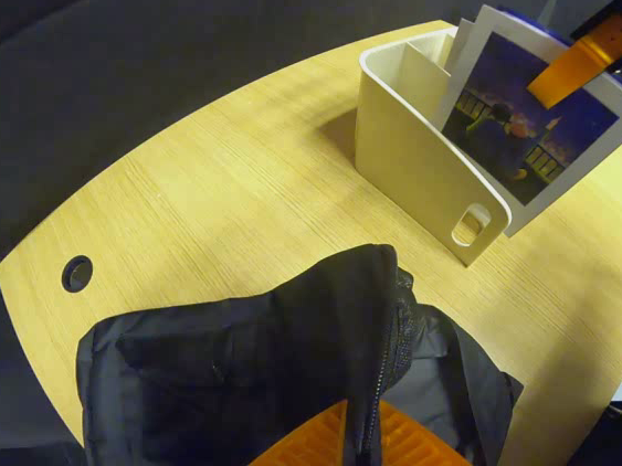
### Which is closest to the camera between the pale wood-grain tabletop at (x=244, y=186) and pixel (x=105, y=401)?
pixel (x=105, y=401)

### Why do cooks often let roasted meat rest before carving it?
Resting helps the meat hold on to its juices when it is cut.

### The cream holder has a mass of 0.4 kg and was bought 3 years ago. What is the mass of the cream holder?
The cream holder has a mass of 0.4 kg.

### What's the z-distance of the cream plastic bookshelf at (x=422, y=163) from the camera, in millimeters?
around 365 millimeters

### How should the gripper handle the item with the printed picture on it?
Grip it lightly, without creasing it.

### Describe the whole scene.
A black zippered bag lies open on a pale wood-grain table with a curved edge, near a cream-coloured holder with an oval hole in its side. Orange gripper fingers reach in, one at the bottom over the bag and another at the upper right against a white-bordered picture of a night scene. The area beyond the table is dark.

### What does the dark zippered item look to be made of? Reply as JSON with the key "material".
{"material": "fabric"}

